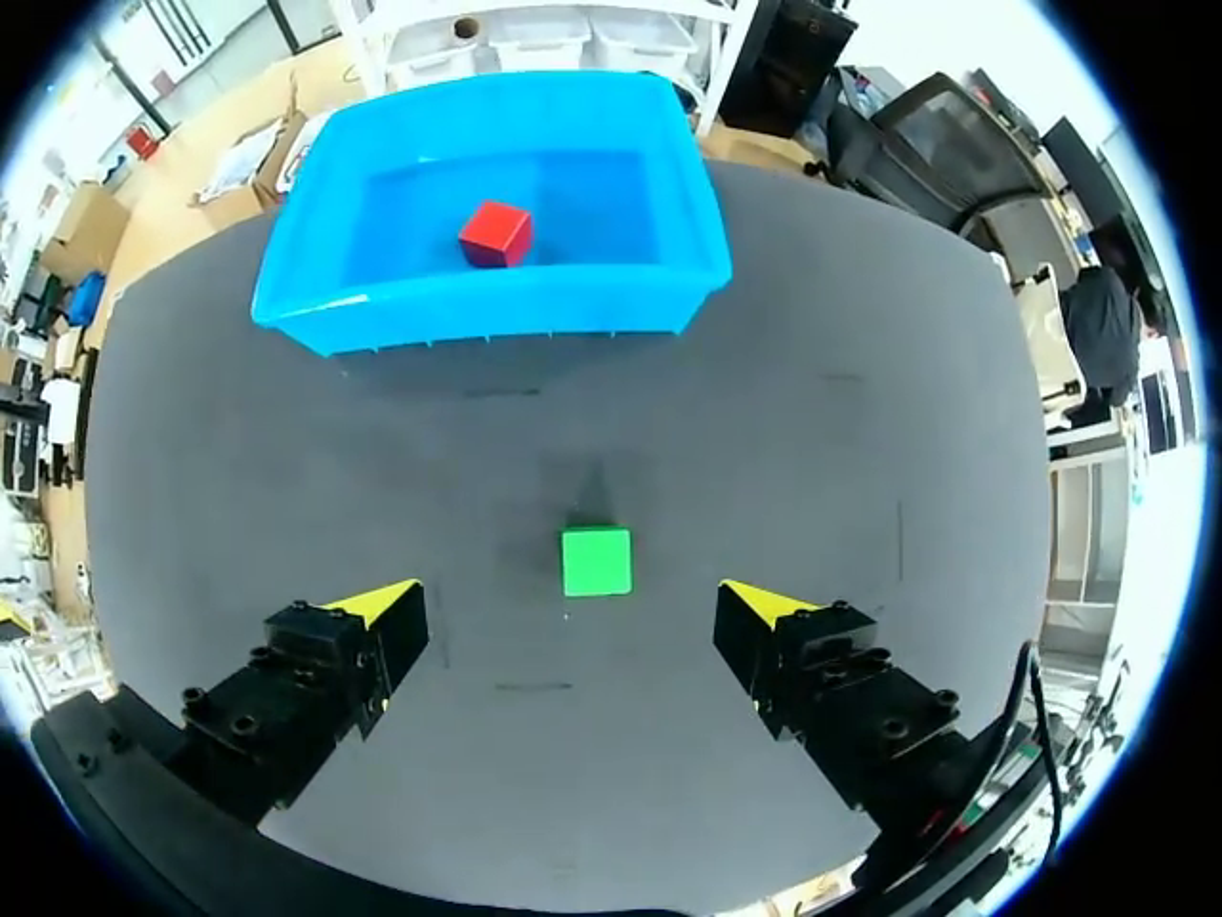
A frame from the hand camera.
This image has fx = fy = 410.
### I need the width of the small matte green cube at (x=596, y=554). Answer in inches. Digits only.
1.2

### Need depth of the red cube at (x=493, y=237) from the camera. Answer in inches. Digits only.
7.4

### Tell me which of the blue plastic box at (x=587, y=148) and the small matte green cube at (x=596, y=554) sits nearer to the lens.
small matte green cube

